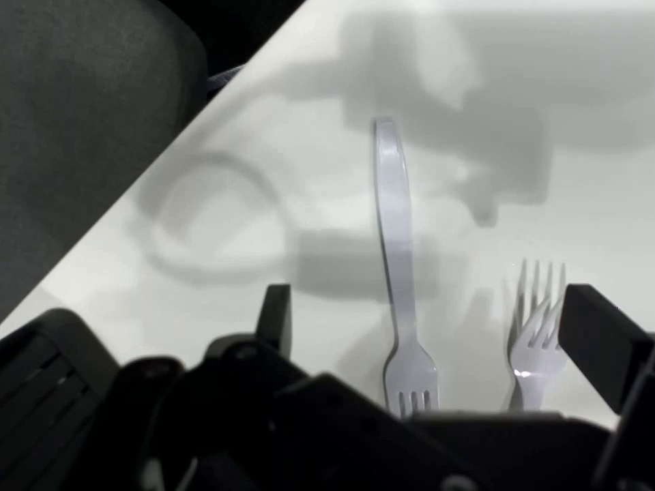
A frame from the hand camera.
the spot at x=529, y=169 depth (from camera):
205 mm
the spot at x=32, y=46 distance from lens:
478 mm
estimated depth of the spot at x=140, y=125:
494 mm
